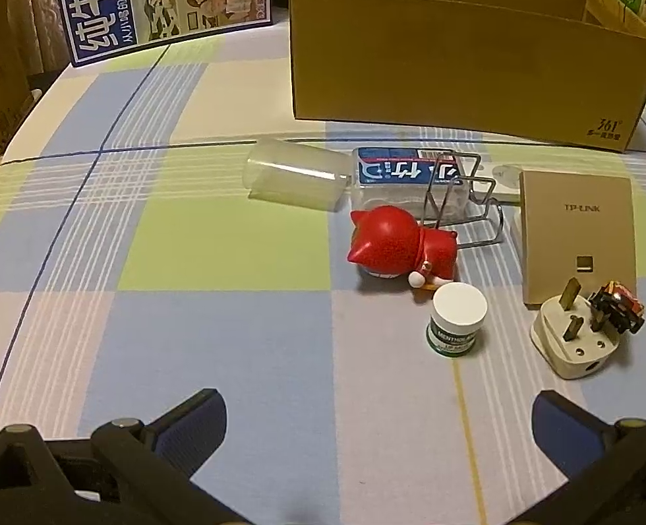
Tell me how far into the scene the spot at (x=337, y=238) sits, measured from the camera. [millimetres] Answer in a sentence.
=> It's roughly 342 mm from the lens.
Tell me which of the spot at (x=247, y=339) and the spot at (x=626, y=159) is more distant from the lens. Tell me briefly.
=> The spot at (x=626, y=159), I'd say.
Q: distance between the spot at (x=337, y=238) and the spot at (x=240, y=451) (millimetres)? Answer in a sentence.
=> My estimate is 163 mm.
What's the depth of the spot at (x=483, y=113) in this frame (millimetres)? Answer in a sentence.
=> It's roughly 415 mm from the lens.
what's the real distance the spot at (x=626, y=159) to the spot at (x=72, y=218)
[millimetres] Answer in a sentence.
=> They're about 509 mm apart.
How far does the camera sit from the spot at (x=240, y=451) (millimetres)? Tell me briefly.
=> 238 mm, roughly.
